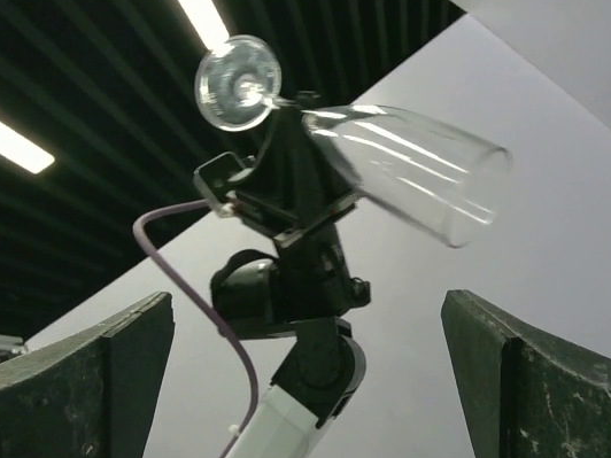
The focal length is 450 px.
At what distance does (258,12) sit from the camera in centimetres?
191.9

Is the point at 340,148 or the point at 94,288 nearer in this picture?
the point at 340,148

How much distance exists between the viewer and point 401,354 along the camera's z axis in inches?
25.83

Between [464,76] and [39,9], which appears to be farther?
[39,9]

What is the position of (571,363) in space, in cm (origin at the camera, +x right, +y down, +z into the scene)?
(5.0, 2.5, 8.0)

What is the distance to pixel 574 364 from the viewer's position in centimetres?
8.0

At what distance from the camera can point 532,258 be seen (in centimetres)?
65.7

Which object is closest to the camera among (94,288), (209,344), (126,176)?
(209,344)

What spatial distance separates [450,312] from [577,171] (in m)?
0.672

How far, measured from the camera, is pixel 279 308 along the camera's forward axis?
0.405m

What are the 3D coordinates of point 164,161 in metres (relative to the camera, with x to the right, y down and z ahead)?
(-0.681, -0.328, 2.241)

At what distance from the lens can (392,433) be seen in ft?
2.041

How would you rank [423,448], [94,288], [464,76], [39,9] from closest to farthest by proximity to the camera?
[423,448] → [464,76] → [39,9] → [94,288]

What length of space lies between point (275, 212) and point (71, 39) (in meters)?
1.589

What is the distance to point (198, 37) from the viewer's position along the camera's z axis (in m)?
1.839

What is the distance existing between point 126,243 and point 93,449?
2617mm

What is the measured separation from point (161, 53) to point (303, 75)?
30.79 inches

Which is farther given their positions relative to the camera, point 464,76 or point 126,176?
point 126,176

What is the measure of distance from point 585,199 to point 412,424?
42.5 centimetres

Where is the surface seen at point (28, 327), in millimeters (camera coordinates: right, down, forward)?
(-1559, 557, 2587)

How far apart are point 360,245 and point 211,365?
0.302 meters

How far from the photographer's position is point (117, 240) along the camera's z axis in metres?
2.473

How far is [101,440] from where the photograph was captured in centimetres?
10.1
